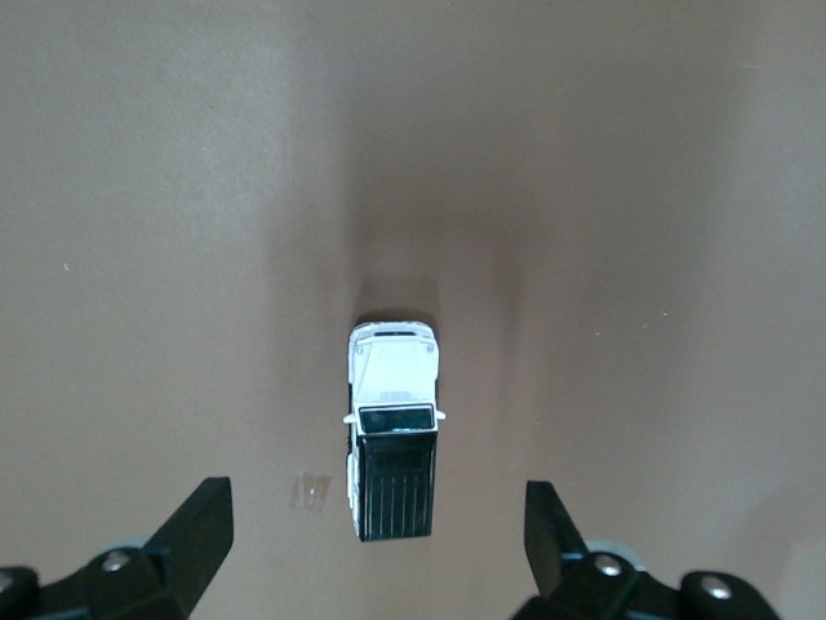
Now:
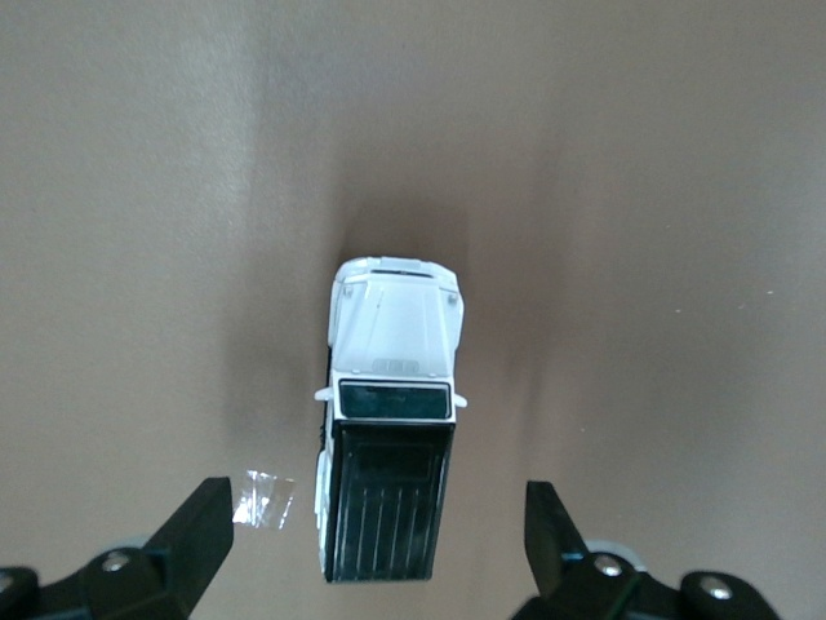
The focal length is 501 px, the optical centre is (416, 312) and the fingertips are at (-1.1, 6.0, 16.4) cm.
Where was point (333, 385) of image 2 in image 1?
[355, 412]
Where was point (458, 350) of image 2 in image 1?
[438, 379]
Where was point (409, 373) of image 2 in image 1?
[405, 400]
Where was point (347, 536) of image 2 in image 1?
[372, 511]
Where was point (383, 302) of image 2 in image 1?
[383, 356]
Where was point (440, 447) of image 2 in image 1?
[429, 447]
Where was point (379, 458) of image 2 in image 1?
[389, 458]
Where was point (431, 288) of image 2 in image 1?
[415, 343]
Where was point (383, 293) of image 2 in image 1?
[383, 350]
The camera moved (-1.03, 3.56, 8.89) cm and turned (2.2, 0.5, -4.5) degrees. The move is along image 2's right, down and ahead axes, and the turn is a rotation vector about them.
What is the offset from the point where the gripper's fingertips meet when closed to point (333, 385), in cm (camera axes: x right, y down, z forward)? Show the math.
In image 1: (355, 412)
Lens distortion: small
Corrected for the turn = (355, 412) rotated by (-2.2, -0.5, 4.5) degrees = (342, 427)
Parallax in y = 427 - 385 = 42 px
Pixels from centre = 427 - 312 = 115 px
Depth = (focal length * move down - pixels from centre * move ahead) / parallax = (501 * 3.56 - 115 * 8.89) / 42 = (1783.56 - 1022.35) / 42 = 761.21 / 42 = 18.1 cm
Right of the camera = (x - centre x) * depth / focal length = (333 - 416) * 18.1 / 501 = -3.0 cm
Down from the camera = (y - centre y) * depth / focal length = (385 - 312) * 18.1 / 501 = 2.6 cm
Offset = (right, down, depth) - fingertips = (-3.0, 2.6, 18.1) - (-1.1, 6.0, 16.4) = (-1.9, -3.4, 1.7) cm
Would closing now pinch that exact spot? no
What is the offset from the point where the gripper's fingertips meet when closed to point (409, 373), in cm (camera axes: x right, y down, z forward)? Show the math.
In image 1: (405, 400)
Lens distortion: small
Corrected for the turn = (405, 400) rotated by (-2.2, -0.5, 4.5) degrees = (393, 419)
Parallax in y = 419 - 373 = 46 px
Pixels from centre = 419 - 312 = 107 px
Depth = (focal length * move down - pixels from centre * move ahead) / parallax = (501 * 3.56 - 107 * 8.89) / 46 = (1783.56 - 951.23) / 46 = 832.33 / 46 = 18.1 cm
Right of the camera = (x - centre x) * depth / focal length = (409 - 416) * 18.1 / 501 = -0.3 cm
Down from the camera = (y - centre y) * depth / focal length = (373 - 312) * 18.1 / 501 = 2.2 cm
Offset = (right, down, depth) - fingertips = (-0.3, 2.2, 18.1) - (-1.1, 6.0, 16.4) = (0.8, -3.8, 1.7) cm
Would closing now pinch that exact spot? no
